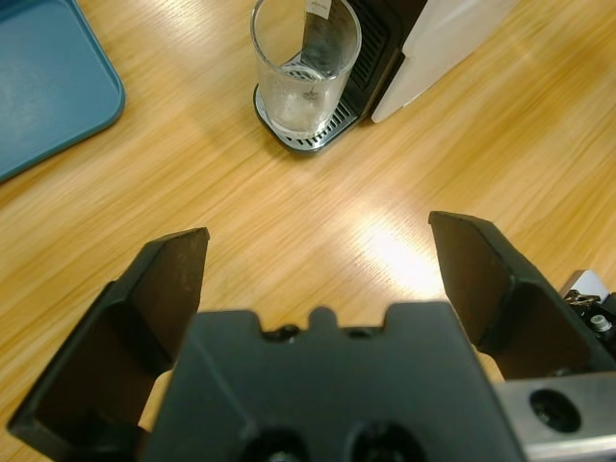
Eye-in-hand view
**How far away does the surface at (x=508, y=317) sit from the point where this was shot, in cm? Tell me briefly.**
7.9 centimetres.

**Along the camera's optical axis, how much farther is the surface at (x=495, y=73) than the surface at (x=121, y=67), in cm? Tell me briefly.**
My estimate is 6.5 centimetres.

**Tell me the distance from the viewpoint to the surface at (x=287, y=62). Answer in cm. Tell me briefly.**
Approximately 26.5 centimetres.

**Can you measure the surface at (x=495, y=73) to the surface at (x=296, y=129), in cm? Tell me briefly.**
~26.5 centimetres

